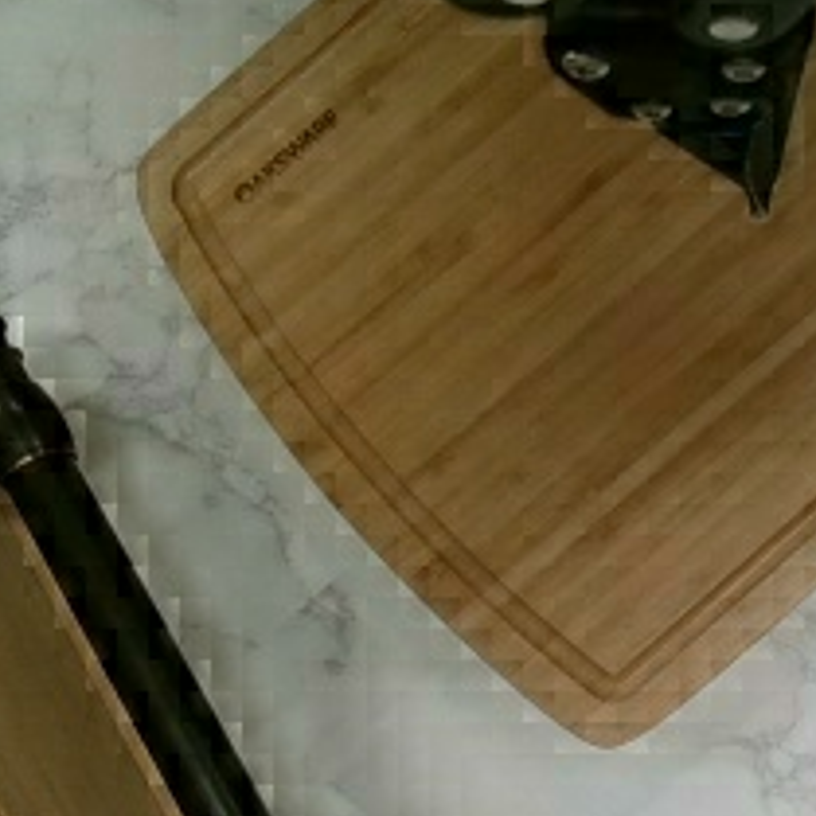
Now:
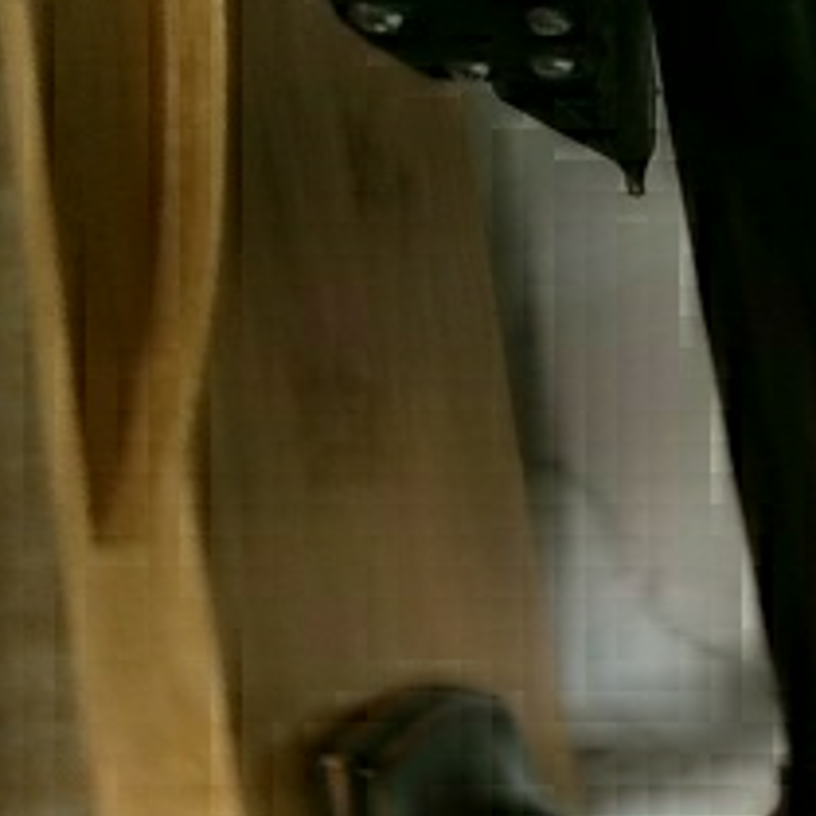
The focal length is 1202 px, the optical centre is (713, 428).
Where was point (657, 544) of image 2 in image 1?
out of view
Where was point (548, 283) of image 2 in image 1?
[355, 739]
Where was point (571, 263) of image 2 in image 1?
[362, 726]
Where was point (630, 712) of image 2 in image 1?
out of view
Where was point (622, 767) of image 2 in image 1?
out of view
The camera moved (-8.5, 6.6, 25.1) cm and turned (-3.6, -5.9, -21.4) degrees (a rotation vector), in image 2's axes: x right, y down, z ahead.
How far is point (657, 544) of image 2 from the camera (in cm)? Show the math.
In image 1: out of view, so can't triangulate
Estimated depth ≈ 21.2 cm
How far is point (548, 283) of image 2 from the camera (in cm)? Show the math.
In image 1: (355, 739)
Lens distortion: small
Without the rotation = (355, 739) rotated by (3.6, 5.9, 21.4) degrees = (416, 531)
Parallax in y = 531 − 283 = 248 px
Pixels from centre = 531 − 428 = 103 px
Depth = (focal length × move down − pixels from centre × move ahead) / parallax = (1202 × 6.6 − 103 × 25.1) / 248 = (7933.2 − 2585.3) / 248 = 5347.9 / 248 = 21.6 cm
